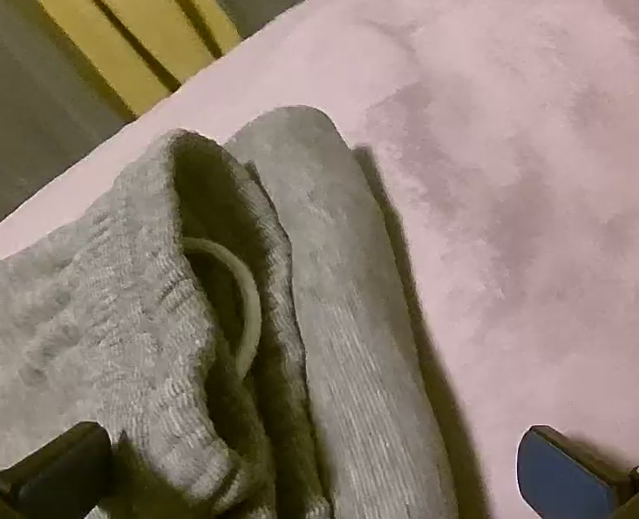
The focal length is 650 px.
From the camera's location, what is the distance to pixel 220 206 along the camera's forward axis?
0.235 m

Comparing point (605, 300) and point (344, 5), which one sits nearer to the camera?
point (605, 300)

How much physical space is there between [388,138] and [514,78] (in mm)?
61

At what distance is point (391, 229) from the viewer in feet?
0.800

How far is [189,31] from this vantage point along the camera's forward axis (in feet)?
3.544

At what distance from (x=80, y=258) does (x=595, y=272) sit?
15.8 centimetres

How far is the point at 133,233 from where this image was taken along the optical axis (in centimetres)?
18.2

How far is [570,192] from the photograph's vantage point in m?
0.209

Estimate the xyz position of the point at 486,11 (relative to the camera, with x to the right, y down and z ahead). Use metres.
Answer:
(0.086, -0.129, 0.311)

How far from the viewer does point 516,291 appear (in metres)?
0.194

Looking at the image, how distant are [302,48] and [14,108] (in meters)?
0.875

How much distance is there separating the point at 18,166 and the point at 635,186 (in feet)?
3.816

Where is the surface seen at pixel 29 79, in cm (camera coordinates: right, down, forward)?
(-51.5, -32.4, 104.4)

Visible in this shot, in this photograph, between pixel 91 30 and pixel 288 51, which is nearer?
pixel 288 51

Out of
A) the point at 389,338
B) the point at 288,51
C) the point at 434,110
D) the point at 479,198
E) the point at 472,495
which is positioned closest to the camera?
the point at 472,495

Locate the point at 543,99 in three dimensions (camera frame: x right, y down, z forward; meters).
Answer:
(0.090, -0.065, 0.245)

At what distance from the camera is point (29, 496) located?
0.094 m

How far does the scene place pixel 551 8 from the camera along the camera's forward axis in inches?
11.15

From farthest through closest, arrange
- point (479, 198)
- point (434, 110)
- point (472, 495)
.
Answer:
point (434, 110)
point (479, 198)
point (472, 495)

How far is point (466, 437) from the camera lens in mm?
177

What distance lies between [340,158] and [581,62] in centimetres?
11.0

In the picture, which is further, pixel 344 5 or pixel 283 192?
pixel 344 5

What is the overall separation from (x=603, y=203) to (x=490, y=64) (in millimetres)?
108
